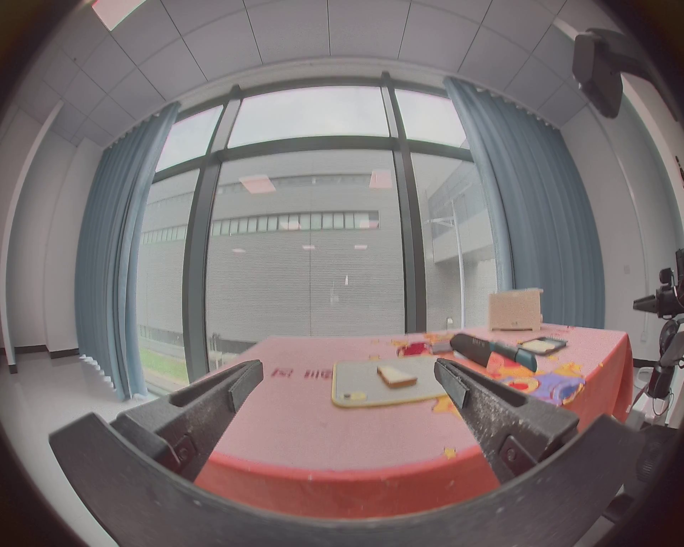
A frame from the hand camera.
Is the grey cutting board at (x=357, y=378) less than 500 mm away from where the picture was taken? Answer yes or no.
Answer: yes
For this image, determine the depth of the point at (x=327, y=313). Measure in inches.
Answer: 43.1
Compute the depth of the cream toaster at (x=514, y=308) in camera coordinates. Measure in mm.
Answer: 580
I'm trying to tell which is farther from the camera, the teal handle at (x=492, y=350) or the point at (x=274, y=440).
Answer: teal handle at (x=492, y=350)
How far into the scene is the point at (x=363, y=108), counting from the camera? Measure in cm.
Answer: 123.8
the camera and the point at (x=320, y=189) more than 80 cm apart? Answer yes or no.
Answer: yes
